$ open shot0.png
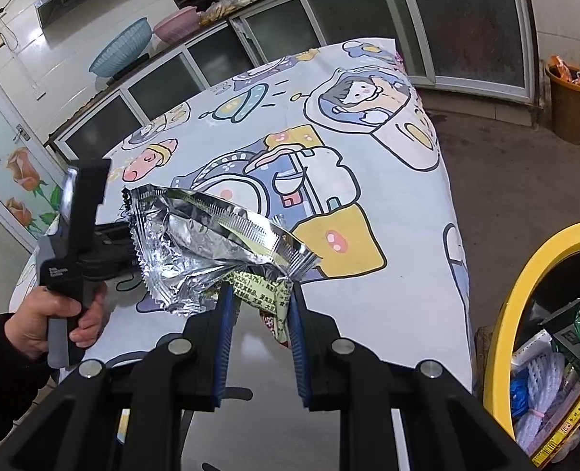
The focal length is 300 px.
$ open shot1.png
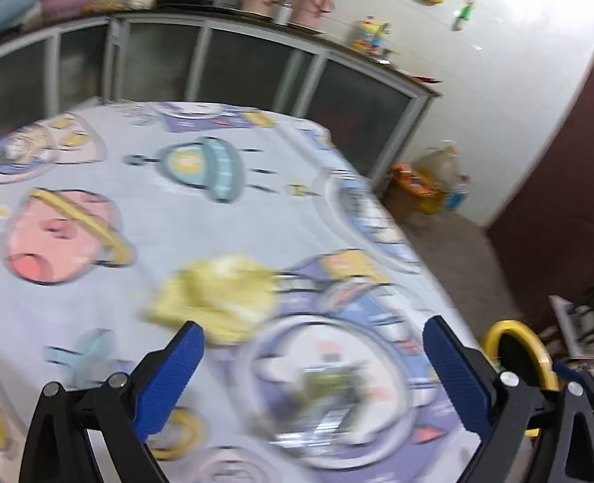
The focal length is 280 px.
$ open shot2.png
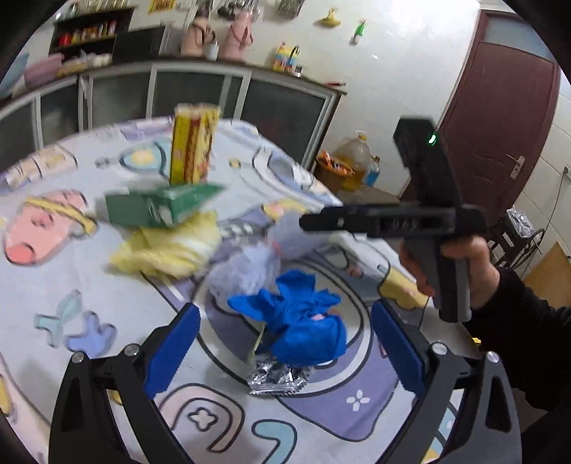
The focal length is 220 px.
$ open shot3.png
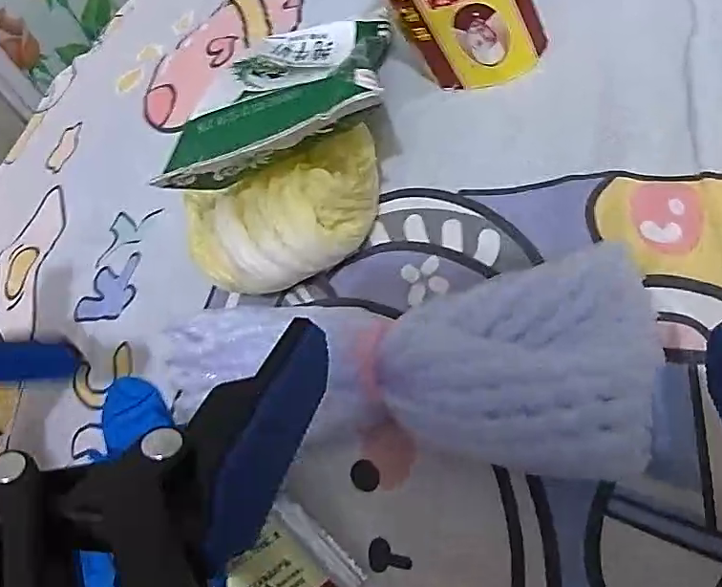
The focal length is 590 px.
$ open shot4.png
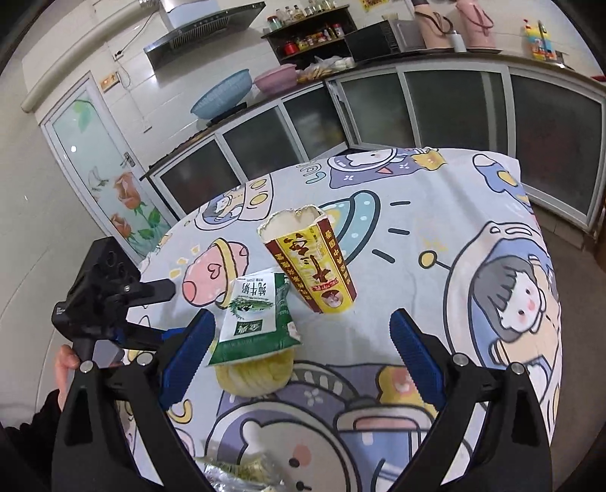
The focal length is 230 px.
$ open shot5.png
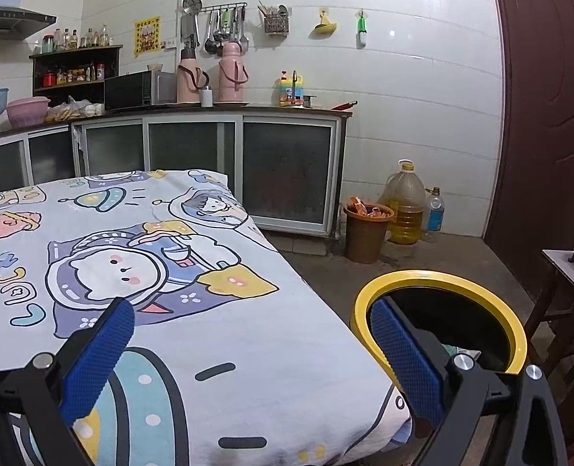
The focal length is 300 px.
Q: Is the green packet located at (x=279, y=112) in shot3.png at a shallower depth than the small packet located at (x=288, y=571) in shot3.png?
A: Nope
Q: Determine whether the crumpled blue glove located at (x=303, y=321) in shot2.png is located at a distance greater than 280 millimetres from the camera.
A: Nope
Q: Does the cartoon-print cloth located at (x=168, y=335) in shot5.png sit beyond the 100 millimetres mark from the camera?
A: Yep
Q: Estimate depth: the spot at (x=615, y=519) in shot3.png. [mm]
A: Estimated at 132 millimetres.
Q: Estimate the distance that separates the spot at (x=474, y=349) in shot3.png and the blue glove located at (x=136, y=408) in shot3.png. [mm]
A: I'd say 107 millimetres.
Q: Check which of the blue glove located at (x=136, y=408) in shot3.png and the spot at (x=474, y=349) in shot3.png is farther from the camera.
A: It would be the blue glove located at (x=136, y=408) in shot3.png.
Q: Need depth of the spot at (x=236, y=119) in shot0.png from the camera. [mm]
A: 518 millimetres, roughly.
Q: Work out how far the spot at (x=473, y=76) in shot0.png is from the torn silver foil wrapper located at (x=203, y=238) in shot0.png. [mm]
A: roughly 1332 millimetres
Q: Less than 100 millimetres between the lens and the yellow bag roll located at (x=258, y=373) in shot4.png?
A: Nope
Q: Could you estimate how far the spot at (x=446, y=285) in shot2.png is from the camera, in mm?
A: 172 millimetres.
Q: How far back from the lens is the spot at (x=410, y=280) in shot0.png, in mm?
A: About 190 millimetres from the camera.
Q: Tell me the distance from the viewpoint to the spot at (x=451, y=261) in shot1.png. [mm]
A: 1416 millimetres from the camera.
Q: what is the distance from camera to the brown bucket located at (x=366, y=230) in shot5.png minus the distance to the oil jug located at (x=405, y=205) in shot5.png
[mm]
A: Just about -262 millimetres.
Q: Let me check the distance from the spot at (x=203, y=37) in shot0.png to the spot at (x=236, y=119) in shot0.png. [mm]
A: Straight line: 1533 millimetres.
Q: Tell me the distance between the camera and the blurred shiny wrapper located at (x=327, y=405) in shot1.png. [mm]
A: The camera is 202 millimetres from the blurred shiny wrapper located at (x=327, y=405) in shot1.png.
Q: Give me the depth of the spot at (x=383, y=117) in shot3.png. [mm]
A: About 256 millimetres.
